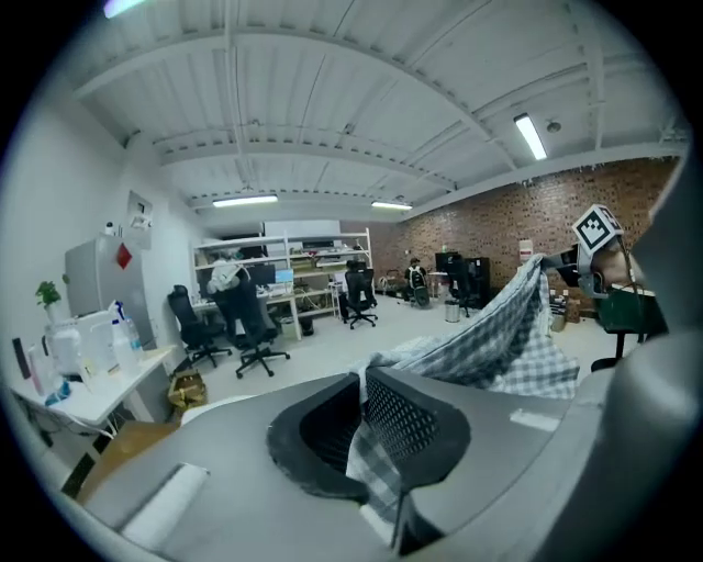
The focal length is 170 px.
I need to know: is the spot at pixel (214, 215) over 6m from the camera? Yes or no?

No.

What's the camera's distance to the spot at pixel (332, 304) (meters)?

About 3.69m.

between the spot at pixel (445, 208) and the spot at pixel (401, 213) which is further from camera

The spot at pixel (401, 213).

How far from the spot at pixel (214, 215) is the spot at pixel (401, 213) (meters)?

About 5.14m.

